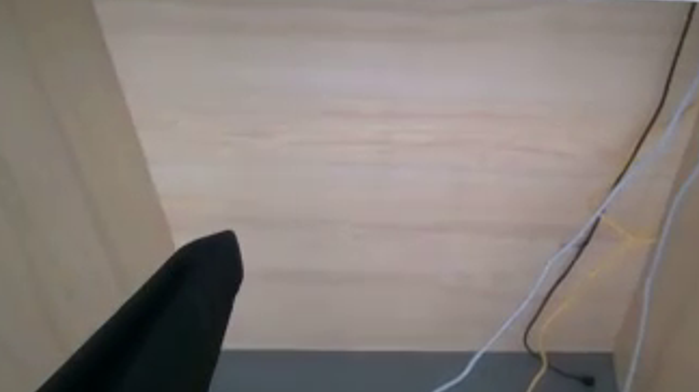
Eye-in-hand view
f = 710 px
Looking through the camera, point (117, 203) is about 95.8 centimetres away.
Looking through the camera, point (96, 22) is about 92.8 centimetres away.
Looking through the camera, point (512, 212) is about 107.3 centimetres away.
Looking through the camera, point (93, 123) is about 89.8 centimetres away.
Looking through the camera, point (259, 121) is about 100.8 centimetres away.
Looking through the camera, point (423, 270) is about 117.0 centimetres away.
